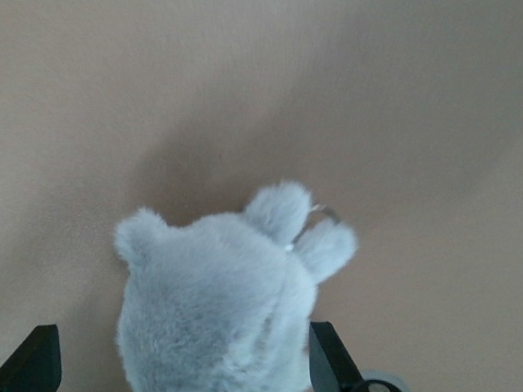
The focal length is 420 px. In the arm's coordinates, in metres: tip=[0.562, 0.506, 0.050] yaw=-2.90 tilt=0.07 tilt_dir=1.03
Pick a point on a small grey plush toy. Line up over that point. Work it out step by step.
Small grey plush toy: at (222, 288)
Going straight down, the gripper lands at: (185, 330)
Error right in the picture: about 0.015 m
Error up in the picture: about 0.019 m
Picture right, in the arm's axes = (cos(yaw), sin(yaw)) = (cos(-2.90), sin(-2.90)) = (-0.971, -0.239)
Picture up, in the arm's axes = (-sin(yaw), cos(yaw)) = (0.239, -0.971)
Move = error right * picture right + error up * picture up = 0.015 * (-0.971, -0.239) + 0.019 * (0.239, -0.971) = (-0.010, -0.022) m
Goal = tip + move = (0.562, 0.506) + (-0.010, -0.022) = (0.552, 0.484) m
Length of the move = sqrt((-0.010)^2 + (-0.022)^2) = 0.024 m
Lined up before moving (within 0.02 m)? 0.024 >= 0.02, so no
